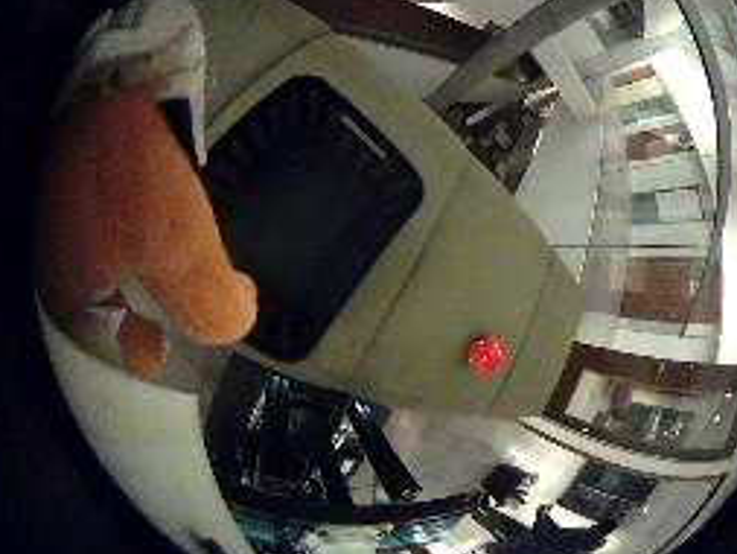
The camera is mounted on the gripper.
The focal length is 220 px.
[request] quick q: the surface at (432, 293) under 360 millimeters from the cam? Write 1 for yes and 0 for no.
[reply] 0
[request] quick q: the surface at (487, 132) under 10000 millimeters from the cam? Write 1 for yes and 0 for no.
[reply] 1
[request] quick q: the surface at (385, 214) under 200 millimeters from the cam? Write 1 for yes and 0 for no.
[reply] 0
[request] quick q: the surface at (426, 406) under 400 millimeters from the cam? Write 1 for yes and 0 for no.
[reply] 0
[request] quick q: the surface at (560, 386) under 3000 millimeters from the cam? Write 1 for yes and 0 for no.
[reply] 1
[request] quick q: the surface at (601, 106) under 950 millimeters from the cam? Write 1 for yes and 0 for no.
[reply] 0
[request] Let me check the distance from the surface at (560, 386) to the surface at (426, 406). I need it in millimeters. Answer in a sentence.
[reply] Taking depth into account, the surface at (560, 386) and the surface at (426, 406) are 1868 millimeters apart.
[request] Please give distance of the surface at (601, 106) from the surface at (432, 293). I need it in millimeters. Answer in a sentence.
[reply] The real-world distance between the surface at (601, 106) and the surface at (432, 293) is approximately 5858 millimeters.
